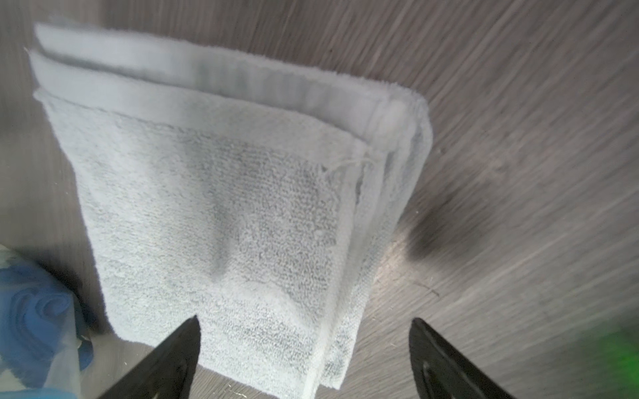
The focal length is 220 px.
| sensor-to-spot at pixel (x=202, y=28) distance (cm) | 10 |
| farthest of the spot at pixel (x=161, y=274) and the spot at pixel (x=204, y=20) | spot at pixel (x=161, y=274) |
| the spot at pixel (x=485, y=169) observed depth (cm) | 9 |
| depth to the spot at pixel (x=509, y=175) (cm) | 8 |
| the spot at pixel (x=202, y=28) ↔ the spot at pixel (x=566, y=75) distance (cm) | 14 |
